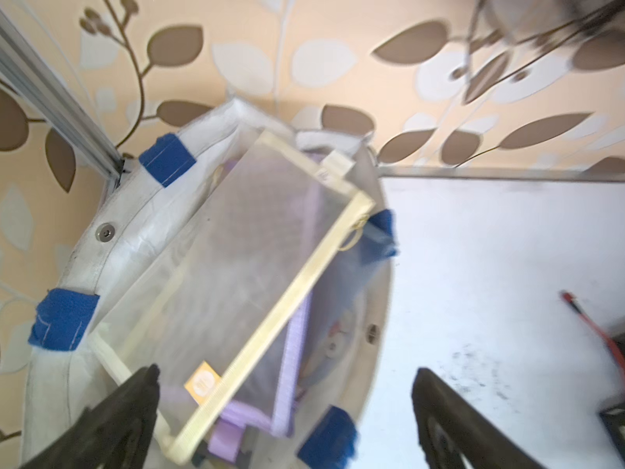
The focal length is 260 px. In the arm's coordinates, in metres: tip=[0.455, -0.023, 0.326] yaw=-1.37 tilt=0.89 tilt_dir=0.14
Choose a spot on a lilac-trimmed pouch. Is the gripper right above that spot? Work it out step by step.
Lilac-trimmed pouch: at (291, 357)
Where the gripper would land: (275, 370)
Error right in the image ≈ 0.012 m
Error up in the image ≈ 0.009 m
Image right, in the arm's axes = (cos(yaw), sin(yaw)) = (cos(-1.37), sin(-1.37)) = (0.199, -0.980)
Image up, in the arm's axes = (-sin(yaw), cos(yaw)) = (0.980, 0.199)
Move = error right · image right + error up · image up = 0.012 · (0.199, -0.980) + 0.009 · (0.980, 0.199) = (0.011, -0.010) m
Goal = tip + move = (0.455, -0.023) + (0.011, -0.010) = (0.466, -0.033) m
Length of the move = √(0.011² + (-0.010)²) = 0.015 m
Lined up (within 0.02 m)? 0.015 < 0.02, so yes
